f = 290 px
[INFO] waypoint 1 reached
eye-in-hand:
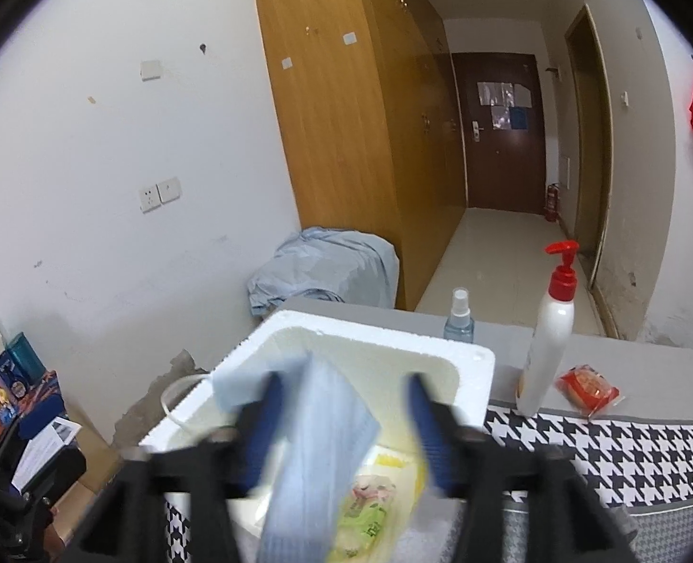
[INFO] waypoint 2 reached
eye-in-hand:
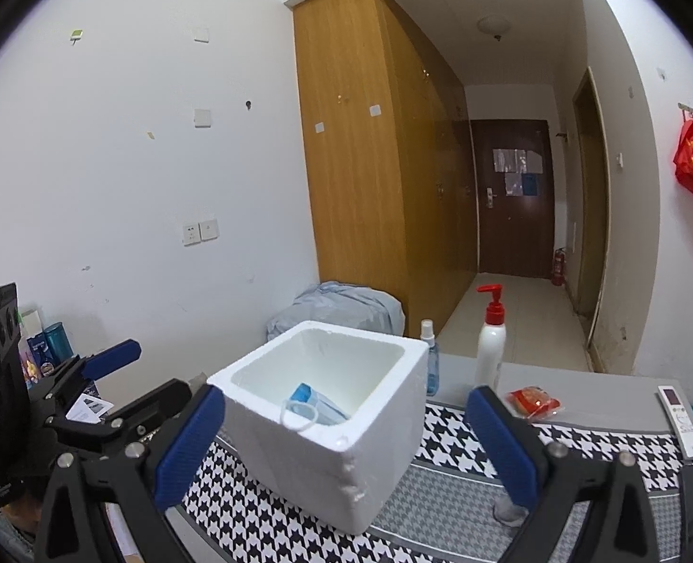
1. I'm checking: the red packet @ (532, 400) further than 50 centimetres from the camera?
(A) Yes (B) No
(B)
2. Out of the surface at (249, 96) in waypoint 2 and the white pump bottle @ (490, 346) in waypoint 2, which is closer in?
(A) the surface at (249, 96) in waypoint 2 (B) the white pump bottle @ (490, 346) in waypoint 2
(B)
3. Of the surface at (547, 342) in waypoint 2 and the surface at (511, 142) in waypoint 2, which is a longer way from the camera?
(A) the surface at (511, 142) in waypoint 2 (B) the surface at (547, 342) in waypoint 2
(A)
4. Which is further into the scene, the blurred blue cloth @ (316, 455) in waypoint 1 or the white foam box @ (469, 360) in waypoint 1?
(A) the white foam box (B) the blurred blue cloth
(A)
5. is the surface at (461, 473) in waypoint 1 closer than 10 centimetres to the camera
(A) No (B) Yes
(B)
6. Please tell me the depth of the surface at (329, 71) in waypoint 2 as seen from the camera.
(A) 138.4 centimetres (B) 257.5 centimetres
(A)
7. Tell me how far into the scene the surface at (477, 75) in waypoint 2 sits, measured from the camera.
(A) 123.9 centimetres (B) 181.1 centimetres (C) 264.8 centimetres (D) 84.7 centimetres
(C)
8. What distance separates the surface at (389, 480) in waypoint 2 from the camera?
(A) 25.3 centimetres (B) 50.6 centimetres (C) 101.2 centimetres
(A)
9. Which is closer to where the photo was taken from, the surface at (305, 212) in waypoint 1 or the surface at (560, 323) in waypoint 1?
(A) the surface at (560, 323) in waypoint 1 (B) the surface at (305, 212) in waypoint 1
(A)
